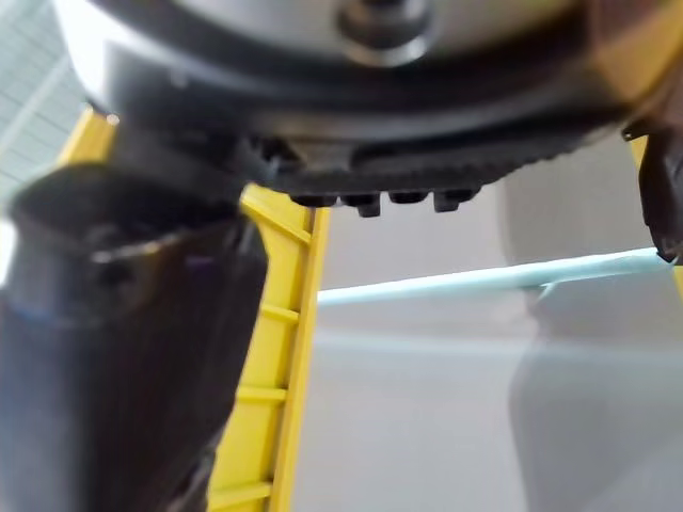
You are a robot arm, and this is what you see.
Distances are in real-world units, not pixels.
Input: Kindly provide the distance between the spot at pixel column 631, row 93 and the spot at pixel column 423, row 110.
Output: 3.4 centimeters
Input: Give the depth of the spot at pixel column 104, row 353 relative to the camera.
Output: 4.6 centimeters
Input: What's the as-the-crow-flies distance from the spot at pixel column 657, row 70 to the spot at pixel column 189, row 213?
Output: 7.9 centimeters
